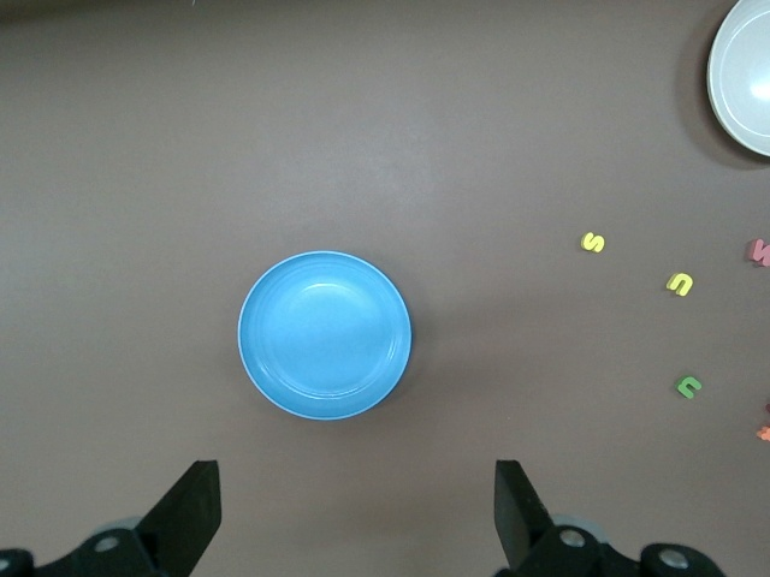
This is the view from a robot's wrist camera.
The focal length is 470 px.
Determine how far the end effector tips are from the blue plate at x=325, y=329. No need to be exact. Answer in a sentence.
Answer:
The blue plate lies roughly 39 cm from the fingertips.
